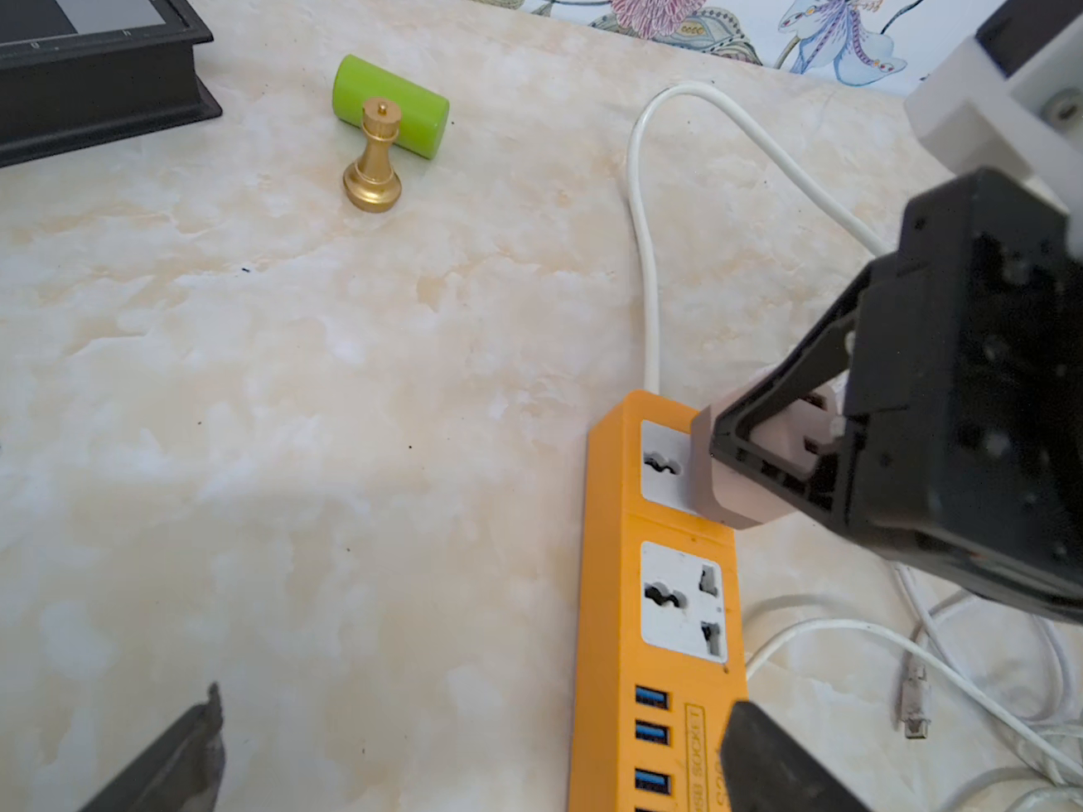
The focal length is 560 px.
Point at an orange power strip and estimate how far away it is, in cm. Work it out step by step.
Pixel: (663, 684)
Edges: (578, 648), (741, 646)
Size in pixels = √((741 - 578)² + (648 - 646)²) = 163 px
True size ≈ 5.4 cm
Depth = focal length × true size / size in pixels = 560 × 5.4 / 163 = 18.6 cm
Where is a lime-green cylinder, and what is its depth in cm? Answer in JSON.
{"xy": [365, 79], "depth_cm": 28.4}
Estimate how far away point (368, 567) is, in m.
0.20
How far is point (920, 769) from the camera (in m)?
0.23
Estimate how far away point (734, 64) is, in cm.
47.6
